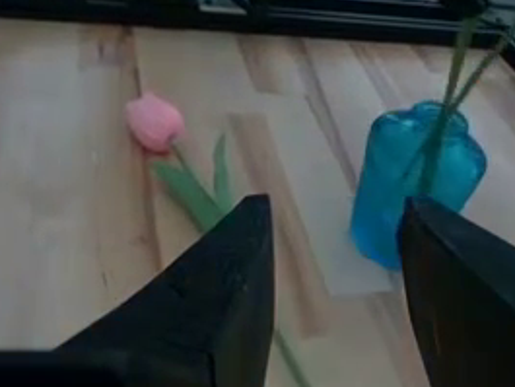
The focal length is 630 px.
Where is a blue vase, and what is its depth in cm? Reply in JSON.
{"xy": [401, 131], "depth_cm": 37.4}
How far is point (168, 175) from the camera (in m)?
0.408
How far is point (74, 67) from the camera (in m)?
0.495
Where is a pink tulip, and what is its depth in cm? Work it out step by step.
Position in the image: (154, 119)
Endpoints: (126, 104), (175, 137)
Span in pixels = sqrt((175 - 126)**2 + (137 - 104)**2) = 59 px
True span ~ 4.3 cm
Depth = focal length * true span / span in pixels = 630 * 4.3 / 59 = 45.9 cm
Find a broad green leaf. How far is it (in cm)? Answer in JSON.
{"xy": [181, 181], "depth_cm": 40.7}
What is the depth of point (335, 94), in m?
0.543
